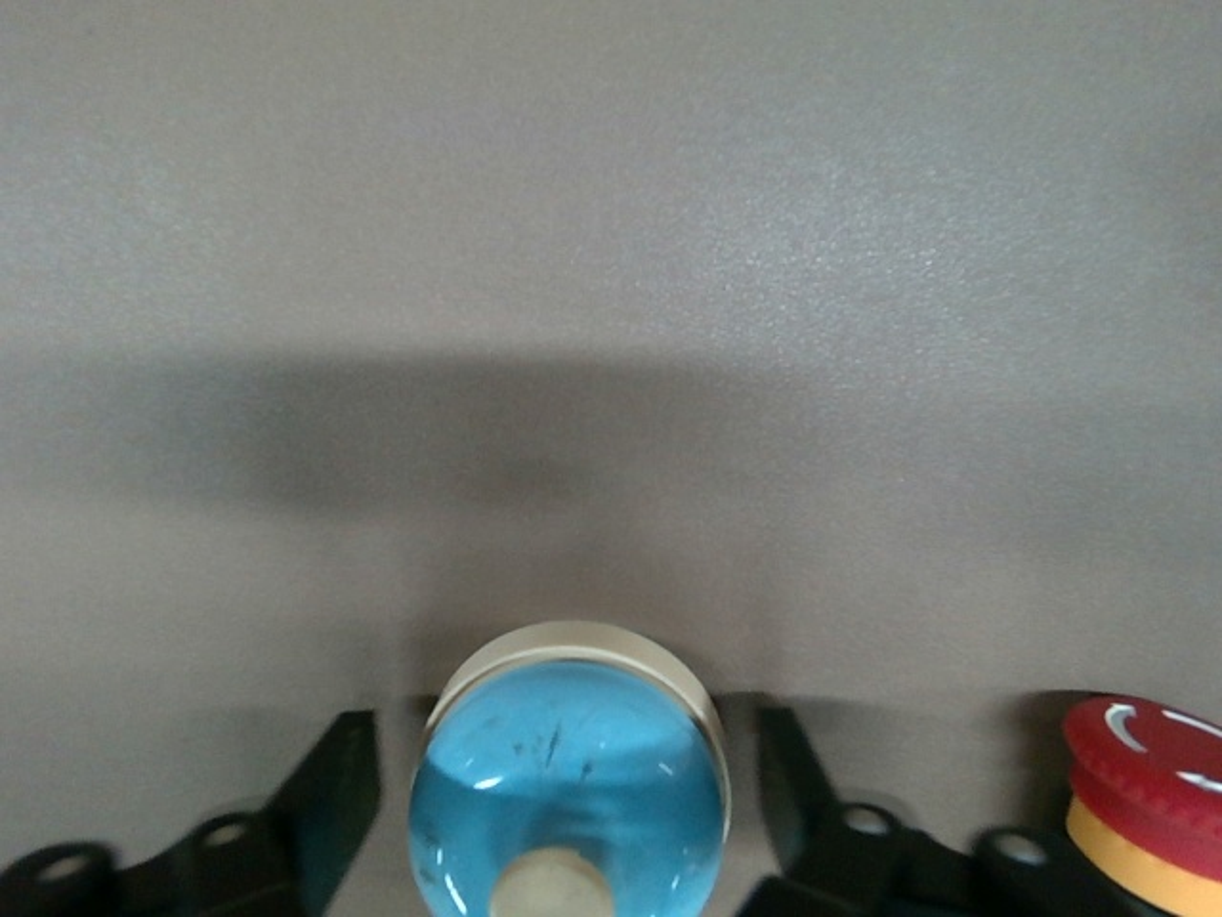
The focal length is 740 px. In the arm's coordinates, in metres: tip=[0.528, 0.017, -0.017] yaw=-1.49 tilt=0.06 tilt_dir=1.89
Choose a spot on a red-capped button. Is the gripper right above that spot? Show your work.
Red-capped button: at (1148, 772)
Going straight down, the gripper lands at: (567, 730)
Offset right in the image ≈ 0.100 m
Offset up in the image ≈ 0.014 m (measured parallel to the ground, though from here the point appears below the landing spot)
Image right, in the arm's axes = (cos(yaw), sin(yaw)) = (cos(-1.49), sin(-1.49)) = (0.081, -0.997)
Image up, in the arm's axes = (-sin(yaw), cos(yaw)) = (0.997, 0.081)
Move = offset right · image right + offset up · image up = 0.100 · (0.081, -0.997) + 0.014 · (0.997, 0.081) = (0.022, -0.099) m
New position = tip + move = (0.528, 0.017) + (0.022, -0.099) = (0.550, -0.082) m
Length of the move = √(0.022² + (-0.099)²) = 0.101 m
Lined up (within 0.02 m)? 0.101 ≥ 0.02, so no
